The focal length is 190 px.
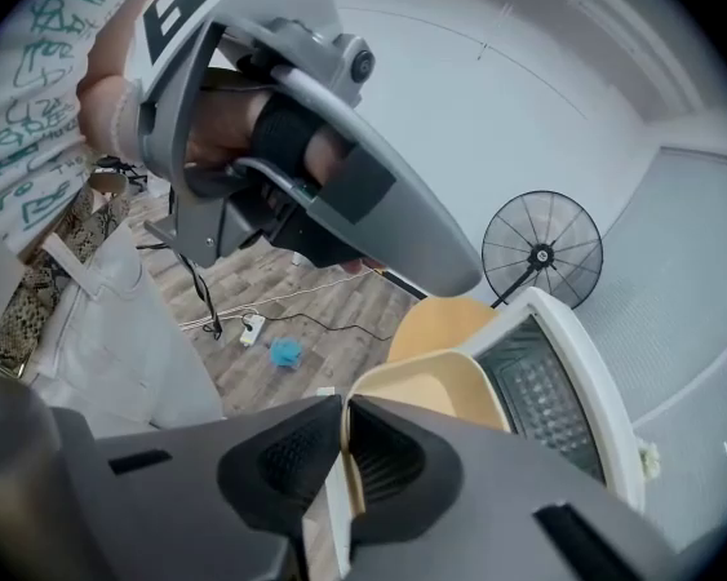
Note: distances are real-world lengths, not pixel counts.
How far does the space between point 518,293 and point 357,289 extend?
1178mm

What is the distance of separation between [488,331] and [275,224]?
299 mm

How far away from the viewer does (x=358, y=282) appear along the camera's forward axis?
64.54 inches

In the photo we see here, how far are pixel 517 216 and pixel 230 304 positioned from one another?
5.979ft

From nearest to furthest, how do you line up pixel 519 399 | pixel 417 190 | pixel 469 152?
pixel 417 190
pixel 519 399
pixel 469 152

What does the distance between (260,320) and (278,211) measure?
1021mm

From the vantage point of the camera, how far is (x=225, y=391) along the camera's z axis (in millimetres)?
688

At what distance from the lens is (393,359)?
36.5 centimetres

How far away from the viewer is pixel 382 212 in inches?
3.10

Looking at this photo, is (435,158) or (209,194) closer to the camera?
(209,194)

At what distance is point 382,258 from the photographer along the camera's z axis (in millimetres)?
93

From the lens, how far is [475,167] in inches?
45.18

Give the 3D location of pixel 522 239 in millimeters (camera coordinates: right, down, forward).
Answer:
(1008, -333, 1041)

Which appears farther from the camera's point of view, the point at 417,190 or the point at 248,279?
the point at 248,279

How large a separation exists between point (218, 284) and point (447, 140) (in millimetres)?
1798

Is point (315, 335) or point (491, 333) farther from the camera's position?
point (315, 335)

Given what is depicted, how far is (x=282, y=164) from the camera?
0.081m

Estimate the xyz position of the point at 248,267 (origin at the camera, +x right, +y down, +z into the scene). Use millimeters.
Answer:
(-806, -168, 1237)

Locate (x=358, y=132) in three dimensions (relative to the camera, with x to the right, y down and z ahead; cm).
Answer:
(-0.1, -6.5, 6.8)

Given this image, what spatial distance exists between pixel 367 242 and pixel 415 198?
0.091ft

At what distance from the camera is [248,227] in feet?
0.317

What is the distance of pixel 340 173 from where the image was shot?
0.230 feet

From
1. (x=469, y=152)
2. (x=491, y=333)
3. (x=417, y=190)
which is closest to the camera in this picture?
(x=417, y=190)
